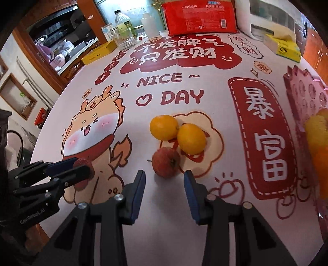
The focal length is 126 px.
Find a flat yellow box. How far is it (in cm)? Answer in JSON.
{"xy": [98, 54], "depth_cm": 43.6}
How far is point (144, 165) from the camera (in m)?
0.16
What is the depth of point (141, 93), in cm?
22.1
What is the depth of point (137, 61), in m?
0.30
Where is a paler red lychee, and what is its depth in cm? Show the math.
Position in the image: (166, 162)
Edges: (165, 147), (165, 178)
Apparent size = 178 − 147 = 31 px
Real size ≈ 3.3 cm
Distance from the camera = focal length × real size ÷ apparent size = 126 × 3.3 ÷ 31 = 13.4 cm
